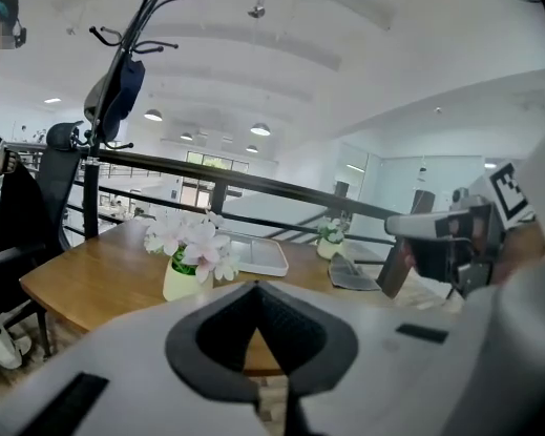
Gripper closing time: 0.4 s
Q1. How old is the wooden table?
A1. The photo doesn't show how old the table is.

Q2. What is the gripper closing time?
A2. 0.4 s

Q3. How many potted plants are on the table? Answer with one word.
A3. Two

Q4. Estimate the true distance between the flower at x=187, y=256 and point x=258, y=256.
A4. around 35.7 cm

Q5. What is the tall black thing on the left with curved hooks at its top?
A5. It is a coat stand.

